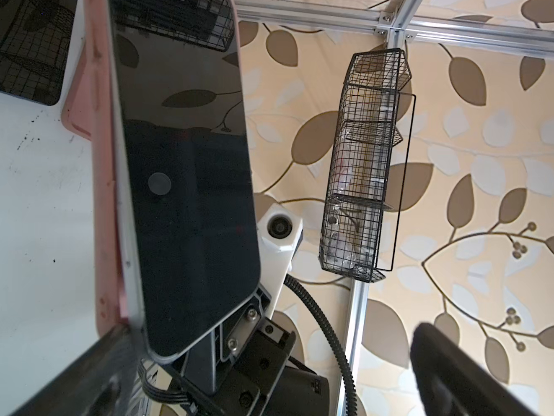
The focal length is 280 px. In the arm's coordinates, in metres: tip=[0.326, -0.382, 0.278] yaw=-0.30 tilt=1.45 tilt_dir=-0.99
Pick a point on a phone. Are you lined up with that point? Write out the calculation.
Phone: pixel (187, 154)
Where the gripper would land, going straight down: left of the picture
Error right in the picture ≈ 0.055 m
Error up in the picture ≈ 0.011 m
Picture right, in the arm's axes = (cos(yaw), sin(yaw)) = (cos(-0.30), sin(-0.30)) = (0.955, -0.296)
Picture up, in the arm's axes = (-sin(yaw), cos(yaw)) = (0.296, 0.955)
Move = error right × picture right + error up × picture up = 0.055 × (0.955, -0.296) + 0.011 × (0.296, 0.955) = (0.056, -0.006) m
Target = tip + move = (0.326, -0.382) + (0.056, -0.006) = (0.382, -0.388) m
Distance to move = √(0.056² + (-0.006)²) = 0.056 m
Lined up (within 0.02 m)? 0.056 ≥ 0.02, so no
